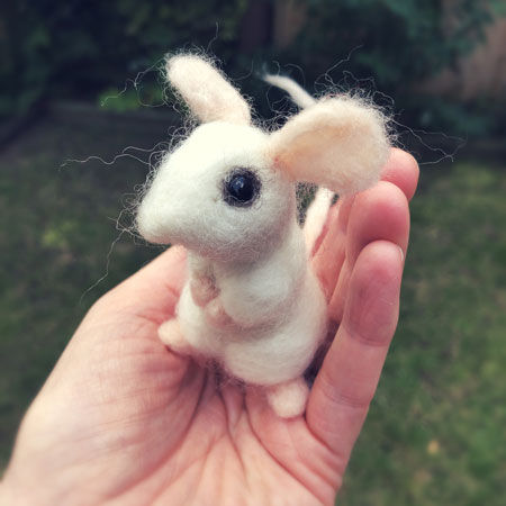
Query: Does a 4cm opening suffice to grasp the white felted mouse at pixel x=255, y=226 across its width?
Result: Nope
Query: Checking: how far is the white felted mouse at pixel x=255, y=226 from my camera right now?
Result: 20.2cm
